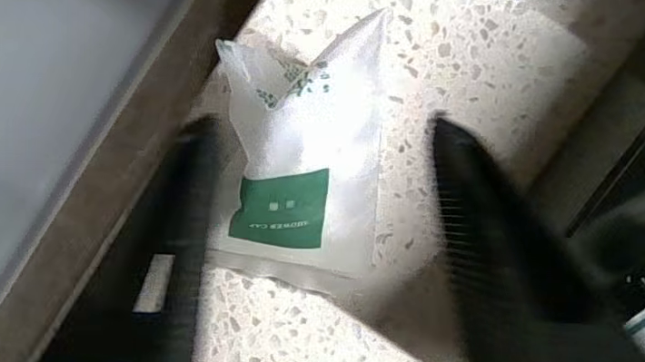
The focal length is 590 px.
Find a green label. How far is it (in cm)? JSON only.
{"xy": [279, 220], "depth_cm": 17.5}
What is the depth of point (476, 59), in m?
0.200
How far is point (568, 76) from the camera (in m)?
0.199
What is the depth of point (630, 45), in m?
0.197
